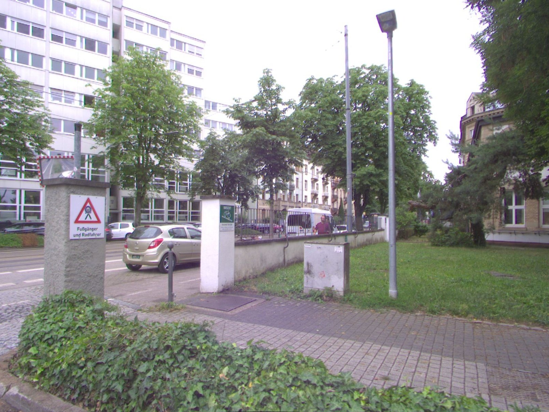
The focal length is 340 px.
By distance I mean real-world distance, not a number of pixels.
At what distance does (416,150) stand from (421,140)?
1.02 metres

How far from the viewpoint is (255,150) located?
19.2 m

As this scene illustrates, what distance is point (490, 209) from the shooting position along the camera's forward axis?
51.4 feet

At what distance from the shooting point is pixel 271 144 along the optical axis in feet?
60.0

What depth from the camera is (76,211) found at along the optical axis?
13.2ft

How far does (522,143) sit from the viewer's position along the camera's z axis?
15.0 metres

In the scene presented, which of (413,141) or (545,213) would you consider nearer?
(545,213)

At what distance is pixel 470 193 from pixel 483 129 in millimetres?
8126

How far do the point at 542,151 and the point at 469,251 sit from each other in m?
4.86

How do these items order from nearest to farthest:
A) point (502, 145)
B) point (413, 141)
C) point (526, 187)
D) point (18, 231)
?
point (502, 145), point (526, 187), point (18, 231), point (413, 141)

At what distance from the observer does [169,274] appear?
9.54m

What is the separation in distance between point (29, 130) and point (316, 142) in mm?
24636

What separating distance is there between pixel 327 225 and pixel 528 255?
785 cm

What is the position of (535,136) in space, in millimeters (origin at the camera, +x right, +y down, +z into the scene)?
(10535, -2691, 14093)

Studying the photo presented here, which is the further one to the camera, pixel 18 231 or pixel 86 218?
pixel 18 231

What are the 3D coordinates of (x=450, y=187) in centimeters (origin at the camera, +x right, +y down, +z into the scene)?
(885, -89, 1735)

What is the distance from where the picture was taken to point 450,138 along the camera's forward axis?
59.1 ft

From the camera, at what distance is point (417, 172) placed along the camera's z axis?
36.7 metres

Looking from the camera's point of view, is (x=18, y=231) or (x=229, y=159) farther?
(x=229, y=159)

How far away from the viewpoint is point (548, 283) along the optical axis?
7168mm

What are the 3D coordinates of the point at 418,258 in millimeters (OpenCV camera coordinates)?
(5005, 1774, 11919)

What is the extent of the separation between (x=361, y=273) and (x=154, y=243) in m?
6.09

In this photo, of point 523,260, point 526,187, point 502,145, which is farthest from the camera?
point 526,187
